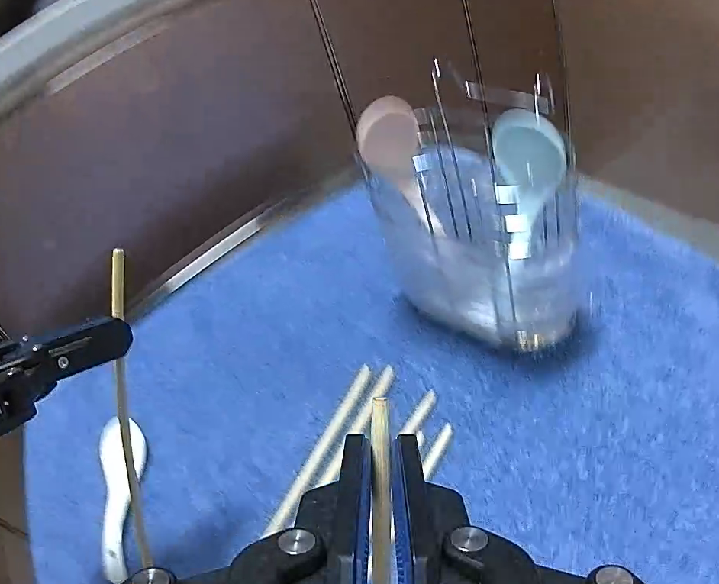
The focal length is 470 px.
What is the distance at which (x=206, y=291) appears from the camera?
47.7cm

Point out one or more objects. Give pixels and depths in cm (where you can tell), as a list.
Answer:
- light blue spoon [527, 158]: 25.6 cm
- pink spoon [386, 135]: 29.5 cm
- white spoon [119, 486]: 30.6 cm
- wire utensil holder [485, 257]

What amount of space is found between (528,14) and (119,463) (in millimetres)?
996

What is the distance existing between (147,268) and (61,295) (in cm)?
11.9

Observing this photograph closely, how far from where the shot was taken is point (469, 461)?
0.888 feet

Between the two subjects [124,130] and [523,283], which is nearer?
[523,283]

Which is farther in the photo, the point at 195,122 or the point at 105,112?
the point at 195,122

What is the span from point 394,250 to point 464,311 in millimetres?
68

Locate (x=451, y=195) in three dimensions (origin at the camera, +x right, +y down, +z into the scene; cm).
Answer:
(5.7, -6.1, 28.7)

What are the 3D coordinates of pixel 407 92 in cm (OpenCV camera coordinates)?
(7.3, -32.0, 70.3)

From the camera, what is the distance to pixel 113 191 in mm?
491

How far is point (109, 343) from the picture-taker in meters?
0.190

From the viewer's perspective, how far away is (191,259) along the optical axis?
593 mm

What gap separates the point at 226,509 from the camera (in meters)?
0.287

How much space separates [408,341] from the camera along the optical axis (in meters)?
0.356

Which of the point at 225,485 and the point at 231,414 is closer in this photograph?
the point at 225,485

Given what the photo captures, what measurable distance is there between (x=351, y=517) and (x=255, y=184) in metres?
0.579

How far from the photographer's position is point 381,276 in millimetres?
418
